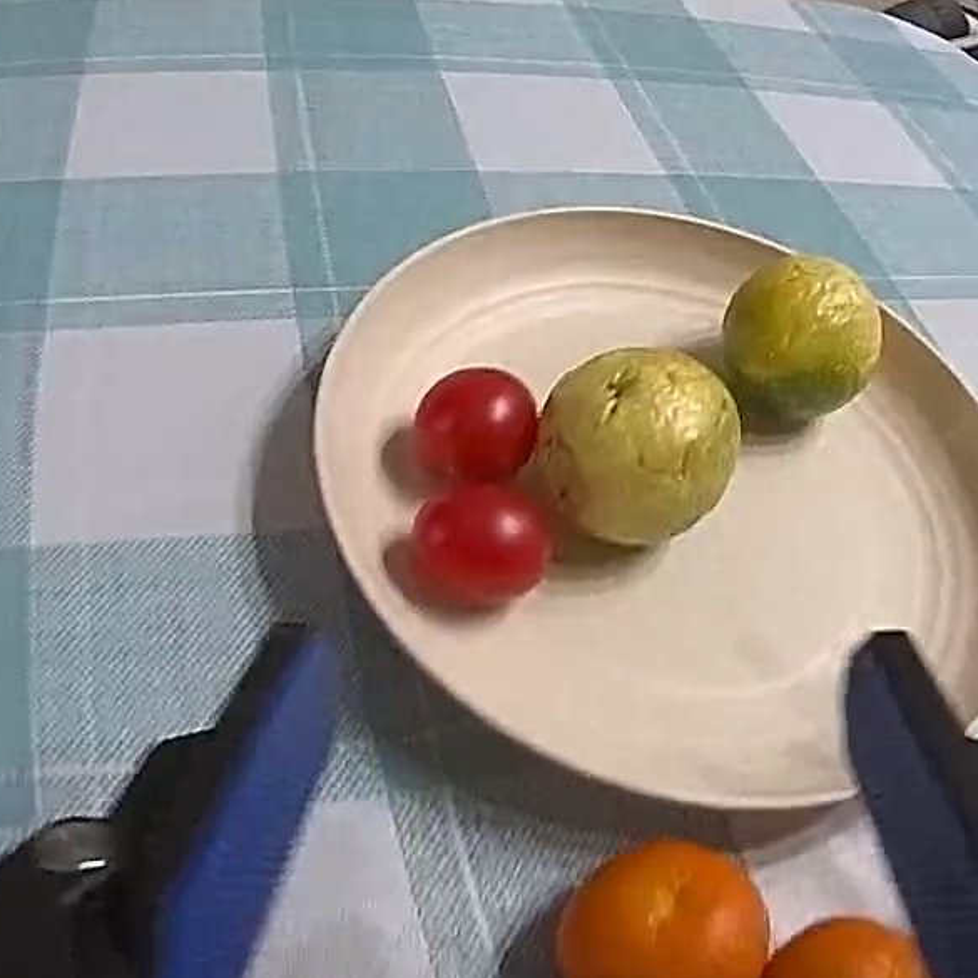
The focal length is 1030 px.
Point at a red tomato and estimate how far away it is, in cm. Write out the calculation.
Pixel: (472, 427)
Opposite edges: (415, 425), (537, 425)
Span in the image = 537 - 415 = 122 px
Physical span: about 3.5 cm
Distance = focal length * physical span / span in the image = 1030 * 3.5 / 122 = 29.5 cm
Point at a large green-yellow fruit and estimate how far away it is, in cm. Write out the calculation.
Pixel: (639, 427)
Opposite edges: (541, 422), (734, 469)
Span in the image = sqrt((734 - 541)^2 + (469 - 422)^2) = 199 px
Physical span: about 5.5 cm
Distance = focal length * physical span / span in the image = 1030 * 5.5 / 199 = 28.5 cm
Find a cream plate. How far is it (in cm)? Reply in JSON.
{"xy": [677, 669], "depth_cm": 27.4}
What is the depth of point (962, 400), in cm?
35.5
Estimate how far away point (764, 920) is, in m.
0.204
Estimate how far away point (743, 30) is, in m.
0.608
